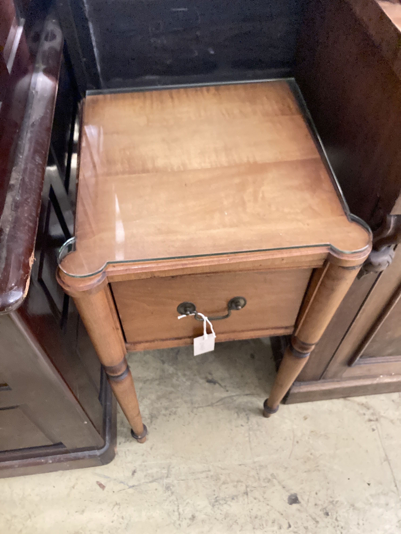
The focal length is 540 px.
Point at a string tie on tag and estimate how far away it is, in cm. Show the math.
Location: (204, 323)
Edges: (178, 315), (215, 334)
Span in the image = √((215 - 178)² + (334 - 315)²) = 42 px
True span ≈ 6.1 cm
Depth = focal length × true span / span in the image = 540 × 6.1 / 42 = 78.4 cm
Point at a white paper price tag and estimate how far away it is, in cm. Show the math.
Location: (204, 339)
Edges: (197, 311), (206, 352)
Span in the image = √((206 - 197)² + (352 - 311)²) = 42 px
True span ≈ 6.4 cm
Depth = focal length × true span / span in the image = 540 × 6.4 / 42 = 82.3 cm
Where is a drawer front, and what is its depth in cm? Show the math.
Location: (209, 300)
Edges: (120, 313), (302, 296)
Span in the image = √((302 - 120)² + (313 - 296)²) = 183 px
True span ≈ 26.6 cm
Depth = focal length × true span / span in the image = 540 × 26.6 / 183 = 78.5 cm
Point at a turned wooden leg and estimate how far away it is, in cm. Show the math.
Location: (112, 352)
Edges: (89, 291), (143, 442)
Span in the image = √((143 - 89)² + (442 - 291)²) = 160 px
True span ≈ 23.4 cm
Depth = focal length × true span / span in the image = 540 × 23.4 / 160 = 79.0 cm
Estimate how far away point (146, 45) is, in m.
0.89
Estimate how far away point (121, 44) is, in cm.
88.4
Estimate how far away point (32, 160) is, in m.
0.67
